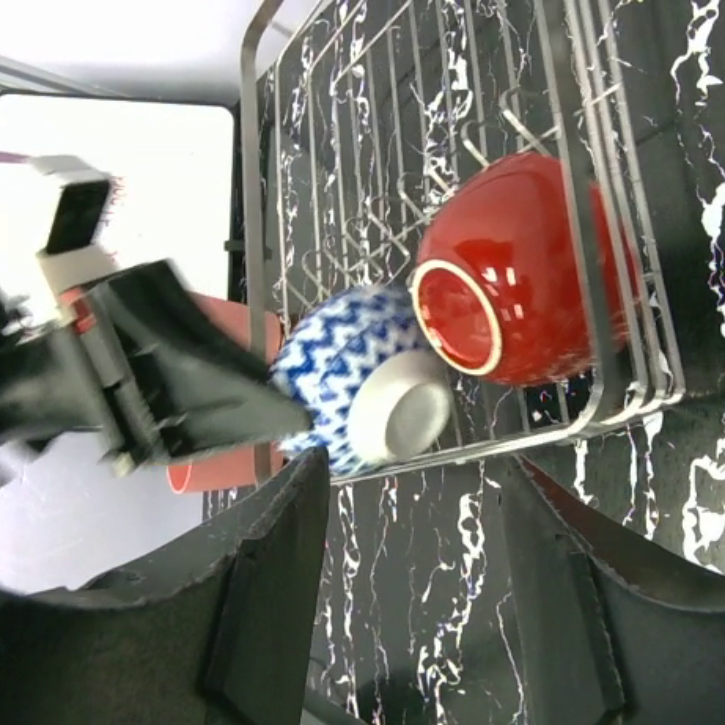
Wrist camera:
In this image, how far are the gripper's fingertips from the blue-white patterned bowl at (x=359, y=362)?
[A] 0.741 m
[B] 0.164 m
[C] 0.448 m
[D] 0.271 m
[B] 0.164 m
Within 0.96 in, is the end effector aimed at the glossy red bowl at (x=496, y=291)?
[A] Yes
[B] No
[B] No
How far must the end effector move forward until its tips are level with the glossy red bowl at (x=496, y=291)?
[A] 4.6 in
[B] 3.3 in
[A] 4.6 in
